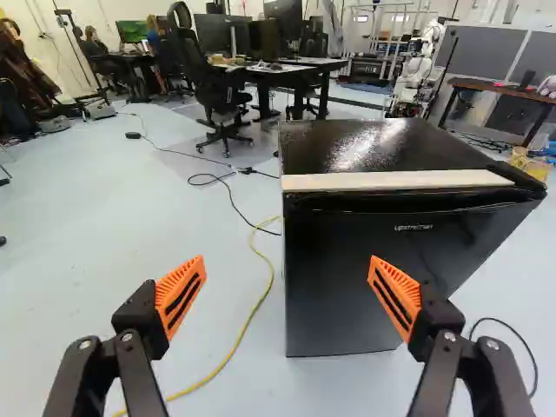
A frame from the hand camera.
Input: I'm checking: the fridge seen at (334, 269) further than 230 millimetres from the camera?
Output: yes
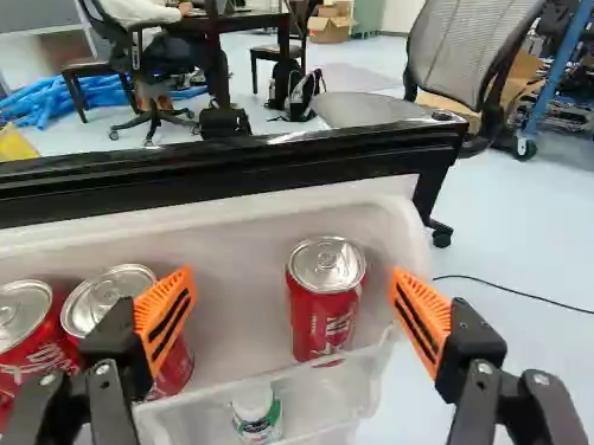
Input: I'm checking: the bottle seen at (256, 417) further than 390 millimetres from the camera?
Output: no
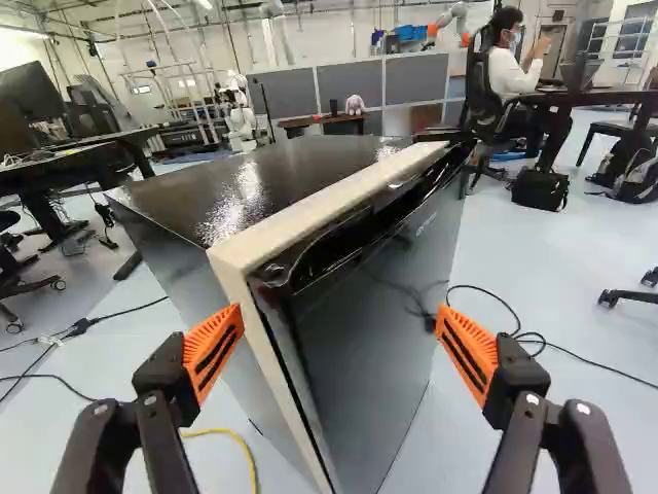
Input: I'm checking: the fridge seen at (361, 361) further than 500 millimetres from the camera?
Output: no
